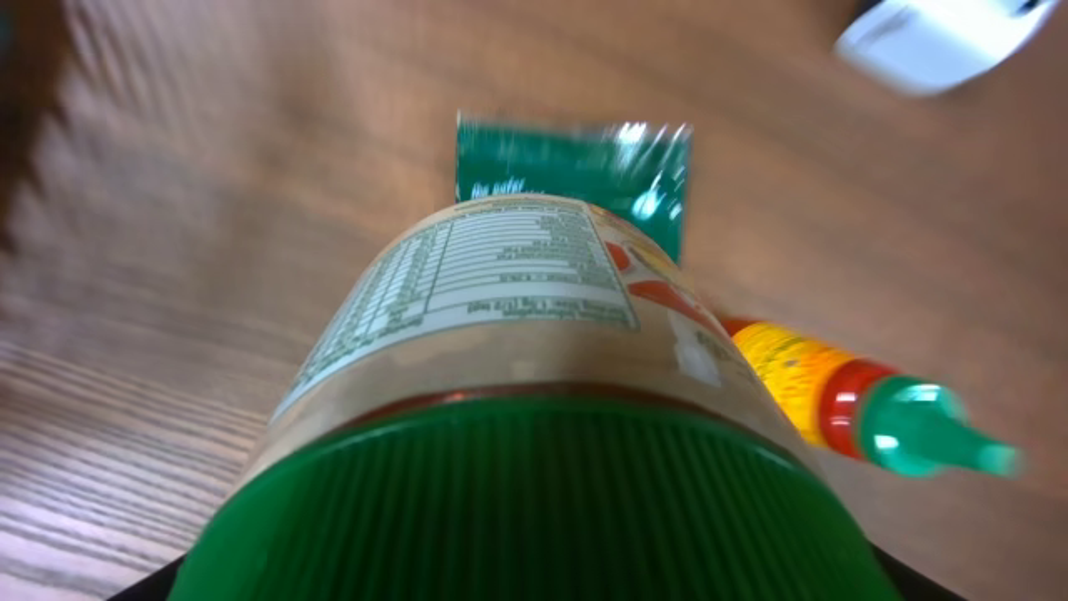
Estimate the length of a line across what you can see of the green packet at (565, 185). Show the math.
Physical size ≈ 14.2 cm
Endpoints: (455, 178), (685, 193)
Size in the image = sqrt((685 - 455)^2 + (193 - 178)^2) = 230 px
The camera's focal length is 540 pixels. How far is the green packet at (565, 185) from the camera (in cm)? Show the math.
Depth = focal length * physical size / size in the image = 540 * 14.2 / 230 = 33.3 cm
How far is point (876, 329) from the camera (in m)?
0.391
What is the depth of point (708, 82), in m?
0.353
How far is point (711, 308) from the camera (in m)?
0.364
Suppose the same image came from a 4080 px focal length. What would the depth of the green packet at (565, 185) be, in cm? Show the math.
Depth = focal length * physical size / size in the image = 4080 * 14.2 / 230 = 251.9 cm
